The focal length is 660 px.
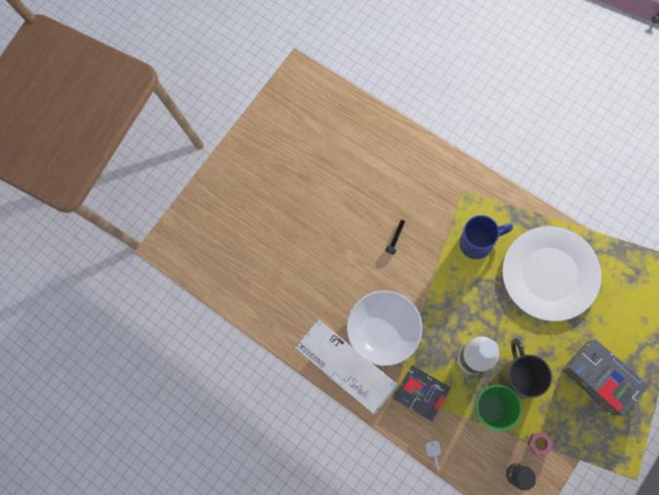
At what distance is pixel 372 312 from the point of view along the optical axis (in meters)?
1.34

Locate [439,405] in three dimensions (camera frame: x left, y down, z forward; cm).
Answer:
(-21.3, 30.3, 126.1)

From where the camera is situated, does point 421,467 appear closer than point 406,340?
No

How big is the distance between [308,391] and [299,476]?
23.7cm

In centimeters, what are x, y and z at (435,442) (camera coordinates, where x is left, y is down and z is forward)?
(-20.6, 37.7, 126.8)

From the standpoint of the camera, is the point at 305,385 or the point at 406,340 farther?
the point at 305,385

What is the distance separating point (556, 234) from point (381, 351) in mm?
429

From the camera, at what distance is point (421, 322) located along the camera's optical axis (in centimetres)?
129.6

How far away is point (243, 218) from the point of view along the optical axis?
142.1cm

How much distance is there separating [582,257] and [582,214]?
0.71m

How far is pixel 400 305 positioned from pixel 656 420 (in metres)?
0.98

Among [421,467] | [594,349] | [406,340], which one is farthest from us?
[421,467]

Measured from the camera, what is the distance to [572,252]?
1.33m

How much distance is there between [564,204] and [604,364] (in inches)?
34.18

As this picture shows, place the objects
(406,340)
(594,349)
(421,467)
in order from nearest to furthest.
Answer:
(594,349), (406,340), (421,467)

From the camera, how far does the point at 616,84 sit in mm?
2059

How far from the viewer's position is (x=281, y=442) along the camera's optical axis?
1893 millimetres

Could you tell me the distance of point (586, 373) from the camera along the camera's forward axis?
1212 mm

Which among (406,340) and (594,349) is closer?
(594,349)

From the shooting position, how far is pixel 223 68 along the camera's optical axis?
2205mm

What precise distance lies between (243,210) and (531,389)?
0.70 metres

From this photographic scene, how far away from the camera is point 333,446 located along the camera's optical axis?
1.88 meters

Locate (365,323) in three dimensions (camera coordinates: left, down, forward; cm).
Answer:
(-7.3, 15.5, 133.4)
